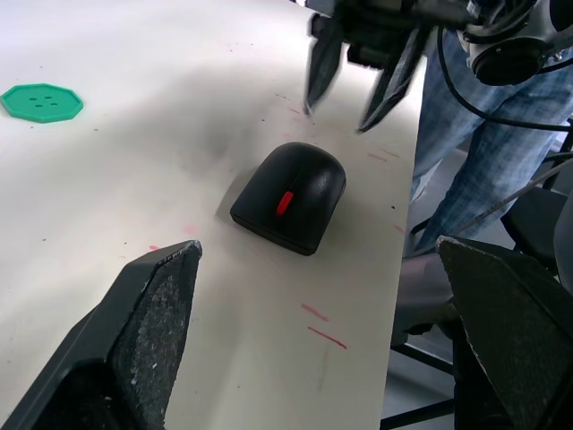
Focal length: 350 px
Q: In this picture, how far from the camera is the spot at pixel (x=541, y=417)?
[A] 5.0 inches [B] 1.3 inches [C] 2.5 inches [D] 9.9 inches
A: C
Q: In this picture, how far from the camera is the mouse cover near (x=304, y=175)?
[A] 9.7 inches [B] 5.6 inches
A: A
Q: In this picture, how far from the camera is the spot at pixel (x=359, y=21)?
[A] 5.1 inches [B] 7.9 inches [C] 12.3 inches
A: B
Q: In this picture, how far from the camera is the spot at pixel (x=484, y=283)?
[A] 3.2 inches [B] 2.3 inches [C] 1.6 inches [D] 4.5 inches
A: A
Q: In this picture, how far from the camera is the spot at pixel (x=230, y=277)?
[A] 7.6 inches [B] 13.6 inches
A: A
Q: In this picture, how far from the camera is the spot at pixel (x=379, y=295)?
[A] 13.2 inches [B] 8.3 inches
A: B
